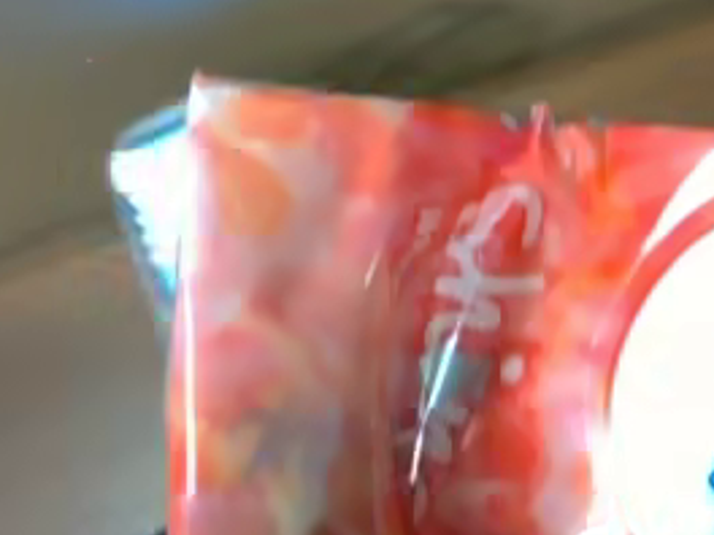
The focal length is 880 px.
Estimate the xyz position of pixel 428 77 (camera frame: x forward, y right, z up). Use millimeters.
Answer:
(467, 40, 103)

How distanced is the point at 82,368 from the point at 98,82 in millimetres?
159

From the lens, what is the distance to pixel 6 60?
42.1 centimetres

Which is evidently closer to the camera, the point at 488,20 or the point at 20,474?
the point at 488,20

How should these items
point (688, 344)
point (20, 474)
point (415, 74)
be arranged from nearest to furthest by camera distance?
point (688, 344)
point (415, 74)
point (20, 474)

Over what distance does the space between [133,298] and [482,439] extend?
0.450 meters

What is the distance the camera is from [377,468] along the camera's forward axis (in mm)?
73

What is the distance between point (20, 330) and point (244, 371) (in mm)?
499

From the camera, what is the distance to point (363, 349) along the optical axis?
2.88 inches

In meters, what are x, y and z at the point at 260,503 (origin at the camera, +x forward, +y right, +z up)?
(0.072, -0.007, -0.018)

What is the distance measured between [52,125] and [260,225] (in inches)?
17.15

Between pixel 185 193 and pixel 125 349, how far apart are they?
44.0 cm

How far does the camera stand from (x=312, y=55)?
0.443m

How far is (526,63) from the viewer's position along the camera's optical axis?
1.405 ft

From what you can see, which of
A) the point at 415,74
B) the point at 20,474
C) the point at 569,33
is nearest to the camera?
the point at 569,33

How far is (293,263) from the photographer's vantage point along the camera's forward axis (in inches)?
2.87

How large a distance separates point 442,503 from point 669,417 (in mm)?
20

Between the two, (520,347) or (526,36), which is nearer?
(520,347)

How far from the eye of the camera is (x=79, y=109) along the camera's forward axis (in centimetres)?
46.4

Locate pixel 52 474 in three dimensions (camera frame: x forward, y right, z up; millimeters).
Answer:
(500, -156, -107)

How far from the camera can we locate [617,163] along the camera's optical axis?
0.071 meters

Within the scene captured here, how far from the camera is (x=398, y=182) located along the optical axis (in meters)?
0.073

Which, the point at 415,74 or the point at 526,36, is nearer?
the point at 526,36
